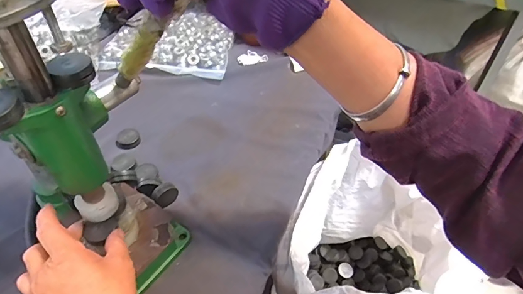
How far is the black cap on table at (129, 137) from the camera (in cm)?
53.8
